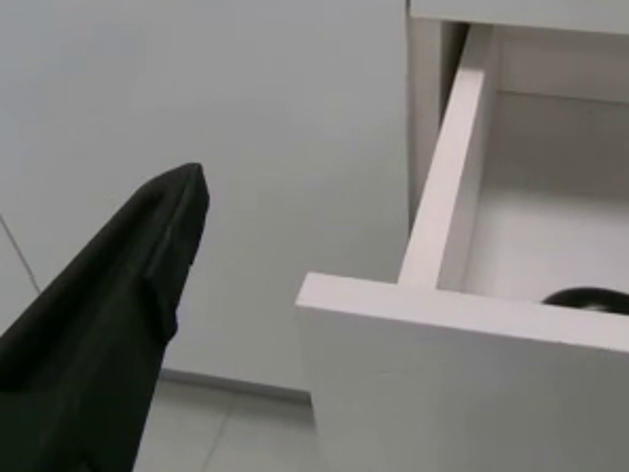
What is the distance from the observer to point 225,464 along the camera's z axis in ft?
2.559

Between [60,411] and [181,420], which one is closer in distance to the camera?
[60,411]

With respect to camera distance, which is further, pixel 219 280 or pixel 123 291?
pixel 219 280

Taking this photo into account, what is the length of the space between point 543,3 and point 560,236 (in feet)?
0.636

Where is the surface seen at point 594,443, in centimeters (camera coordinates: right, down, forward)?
(11.2, 8.4, 26.5)

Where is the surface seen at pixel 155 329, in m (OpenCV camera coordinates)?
(-0.024, 0.014, 0.111)

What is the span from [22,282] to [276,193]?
0.306 metres

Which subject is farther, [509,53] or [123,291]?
[509,53]

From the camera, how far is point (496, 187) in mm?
555

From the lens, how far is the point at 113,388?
0.094 m

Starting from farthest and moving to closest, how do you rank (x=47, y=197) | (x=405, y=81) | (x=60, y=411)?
(x=47, y=197) > (x=405, y=81) > (x=60, y=411)

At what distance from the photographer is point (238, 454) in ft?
2.578

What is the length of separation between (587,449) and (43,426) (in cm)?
24.5

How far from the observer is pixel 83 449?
86 mm

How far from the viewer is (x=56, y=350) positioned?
0.092m

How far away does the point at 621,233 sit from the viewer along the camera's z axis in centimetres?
51.2

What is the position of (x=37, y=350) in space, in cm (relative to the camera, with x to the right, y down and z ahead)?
(-3.4, 1.4, 9.2)

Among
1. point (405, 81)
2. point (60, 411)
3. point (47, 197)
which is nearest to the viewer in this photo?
point (60, 411)

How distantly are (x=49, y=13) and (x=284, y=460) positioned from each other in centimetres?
50.2

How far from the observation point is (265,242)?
587 millimetres

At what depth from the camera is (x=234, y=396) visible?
0.829 metres

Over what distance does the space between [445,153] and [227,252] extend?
0.271m

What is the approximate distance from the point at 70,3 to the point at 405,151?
0.805 feet
